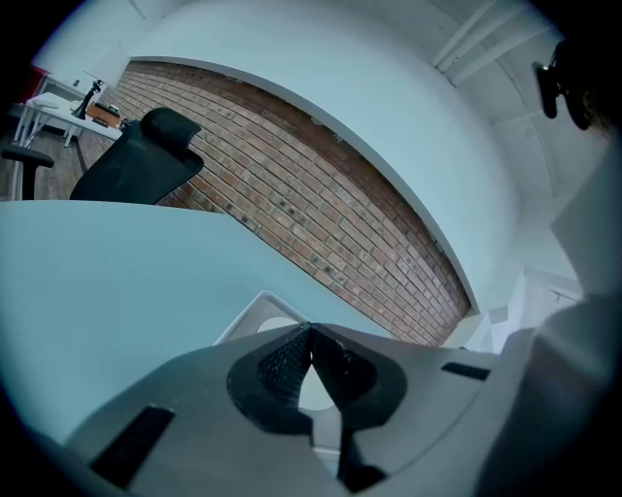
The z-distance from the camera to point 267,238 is 29.7 in.
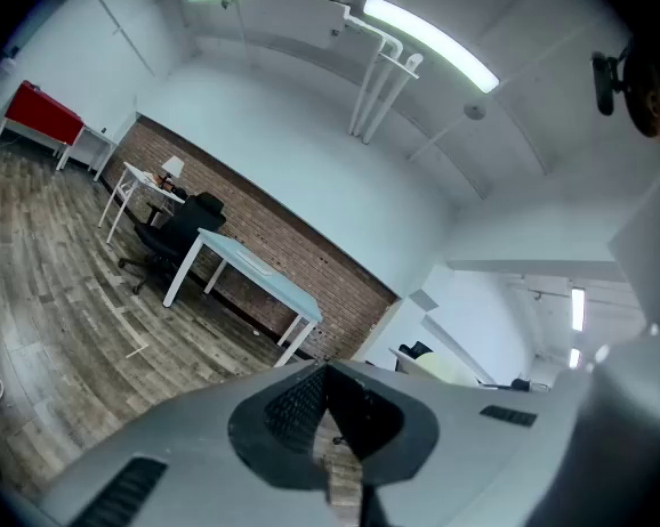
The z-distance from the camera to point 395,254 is 86.7 in.
